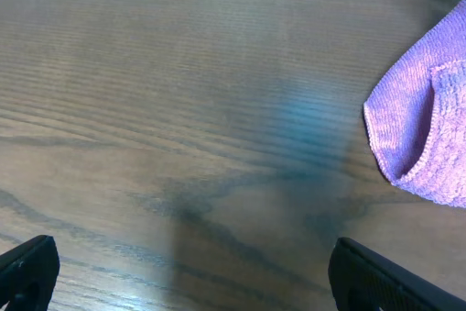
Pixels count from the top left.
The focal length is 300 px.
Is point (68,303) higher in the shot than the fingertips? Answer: no
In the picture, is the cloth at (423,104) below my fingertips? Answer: no
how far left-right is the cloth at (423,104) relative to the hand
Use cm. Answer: 17.0 centimetres to the right
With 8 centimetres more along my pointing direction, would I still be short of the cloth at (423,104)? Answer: yes
